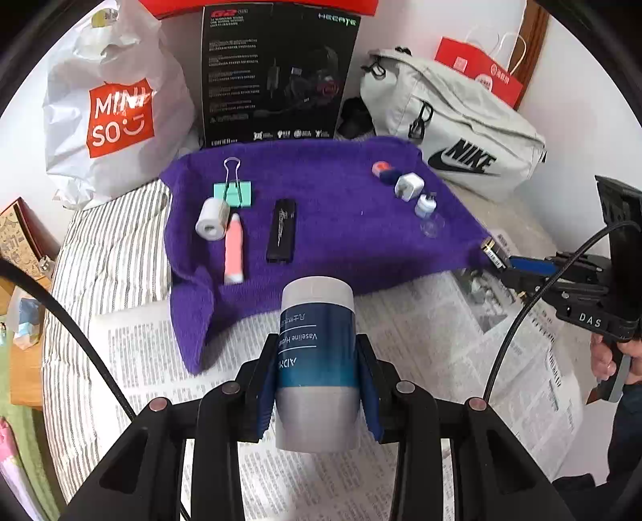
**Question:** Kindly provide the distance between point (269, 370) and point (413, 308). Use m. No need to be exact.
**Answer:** 0.17 m

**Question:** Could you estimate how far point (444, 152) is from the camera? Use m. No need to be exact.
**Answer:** 0.32 m

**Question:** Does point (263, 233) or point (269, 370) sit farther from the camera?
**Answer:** Point (263, 233)

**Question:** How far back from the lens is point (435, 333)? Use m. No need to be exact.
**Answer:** 0.20 m

